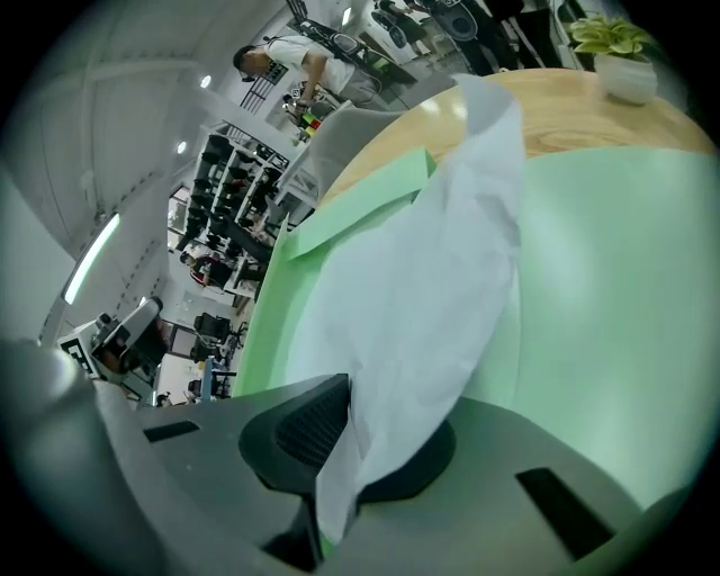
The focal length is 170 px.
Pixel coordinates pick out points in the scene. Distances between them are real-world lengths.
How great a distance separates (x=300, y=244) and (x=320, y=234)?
0.133 ft

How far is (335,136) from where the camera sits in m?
0.550

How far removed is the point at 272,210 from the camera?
1.817 metres

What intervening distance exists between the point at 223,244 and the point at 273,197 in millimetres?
1402

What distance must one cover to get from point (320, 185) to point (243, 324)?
4.104 meters

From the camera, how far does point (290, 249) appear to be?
0.233m

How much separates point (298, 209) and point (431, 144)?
2.973 metres

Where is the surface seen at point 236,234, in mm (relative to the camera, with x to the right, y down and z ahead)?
(-990, -459, 1193)

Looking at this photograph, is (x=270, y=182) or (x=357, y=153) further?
(x=270, y=182)

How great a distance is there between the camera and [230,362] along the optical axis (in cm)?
368.5

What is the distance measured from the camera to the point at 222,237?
96.67 inches

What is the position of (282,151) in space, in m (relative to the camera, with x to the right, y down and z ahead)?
(-1.059, -1.981, 1.912)

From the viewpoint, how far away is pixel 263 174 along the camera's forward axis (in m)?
1.769

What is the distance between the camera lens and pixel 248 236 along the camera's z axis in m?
1.225

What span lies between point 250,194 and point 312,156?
6.578 ft

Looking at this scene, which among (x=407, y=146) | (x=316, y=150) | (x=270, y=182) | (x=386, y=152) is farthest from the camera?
(x=270, y=182)

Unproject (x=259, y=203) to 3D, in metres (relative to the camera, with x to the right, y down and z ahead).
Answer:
(-1.411, -1.258, 2.099)

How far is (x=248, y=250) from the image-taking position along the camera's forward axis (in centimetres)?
131.5

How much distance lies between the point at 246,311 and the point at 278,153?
3.519 metres

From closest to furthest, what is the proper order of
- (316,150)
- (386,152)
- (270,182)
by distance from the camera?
(386,152), (316,150), (270,182)

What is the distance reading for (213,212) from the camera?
1.995m

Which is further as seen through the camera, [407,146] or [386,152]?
[386,152]

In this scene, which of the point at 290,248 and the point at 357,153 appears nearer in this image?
the point at 290,248
